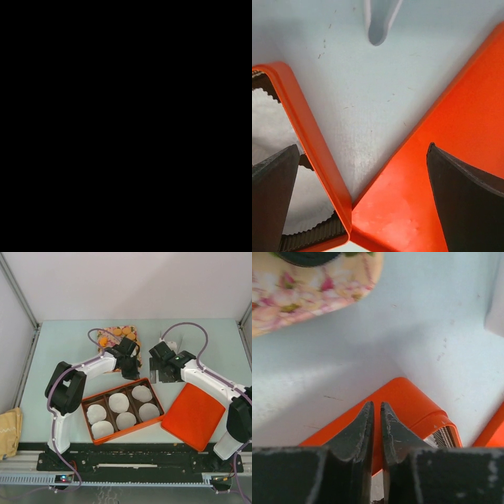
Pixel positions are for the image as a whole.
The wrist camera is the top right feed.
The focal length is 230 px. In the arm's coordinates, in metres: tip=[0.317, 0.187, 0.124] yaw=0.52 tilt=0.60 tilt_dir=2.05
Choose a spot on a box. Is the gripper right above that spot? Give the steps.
Box: at (313, 142)
Where the gripper would land: (360, 111)
Error right in the image ≈ -0.046 m
Error up in the image ≈ -0.020 m
Image right, in the arm's axes = (cos(yaw), sin(yaw)) = (cos(0.52), sin(0.52)) = (0.868, 0.497)
Image up, in the arm's axes = (-sin(yaw), cos(yaw)) = (-0.497, 0.868)
Move = error right · image right + error up · image up = -0.046 · (0.868, 0.497) + (-0.020) · (-0.497, 0.868) = (-0.030, -0.040) m
New position = tip + move = (0.317, 0.187) + (-0.030, -0.040) = (0.287, 0.147) m
Distance to move = √((-0.030)² + (-0.040)²) = 0.050 m
Lined up (within 0.02 m)? 0.050 ≥ 0.02, so no
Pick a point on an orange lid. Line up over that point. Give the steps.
Orange lid: at (497, 121)
Where the gripper would land: (360, 111)
Error right in the image ≈ 0.163 m
Error up in the image ≈ -0.013 m
Image right, in the arm's axes = (cos(yaw), sin(yaw)) = (cos(0.52), sin(0.52)) = (0.868, 0.497)
Image up, in the arm's axes = (-sin(yaw), cos(yaw)) = (-0.497, 0.868)
Move = error right · image right + error up · image up = 0.163 · (0.868, 0.497) + (-0.013) · (-0.497, 0.868) = (0.148, 0.070) m
New position = tip + move = (0.317, 0.187) + (0.148, 0.070) = (0.465, 0.257) m
Distance to move = √(0.148² + 0.070²) = 0.164 m
Lined up before moving (within 0.02 m)? 0.164 ≥ 0.02, so no
